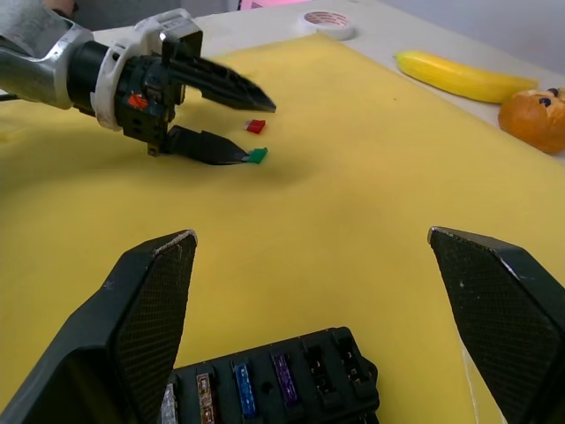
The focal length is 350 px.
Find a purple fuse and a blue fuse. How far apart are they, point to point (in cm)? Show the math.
Purple fuse: at (283, 373), depth ≈ 14.4 cm
Blue fuse: at (240, 370), depth ≈ 14.4 cm
Gap across the image ≈ 1.8 cm
Depth gap = 14.4 - 14.4 = 0.0 cm
Straight-line distance = sqrt(gap across the image^2 + depth gap^2) = sqrt(1.8^2 + 0.0^2) = 1.8 cm
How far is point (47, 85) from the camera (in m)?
0.237
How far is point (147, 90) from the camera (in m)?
0.233
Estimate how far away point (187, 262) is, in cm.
9.9
